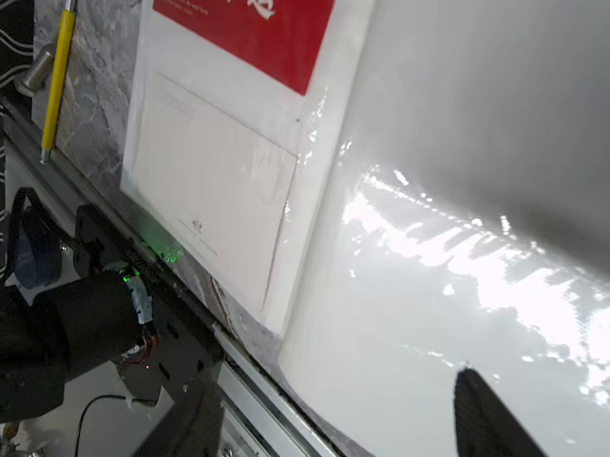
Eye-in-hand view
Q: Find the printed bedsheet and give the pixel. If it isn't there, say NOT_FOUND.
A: NOT_FOUND
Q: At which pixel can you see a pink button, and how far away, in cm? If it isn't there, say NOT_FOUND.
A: NOT_FOUND
Q: Locate a cream card with one point. If it isn't there, say NOT_FOUND.
A: (209,187)
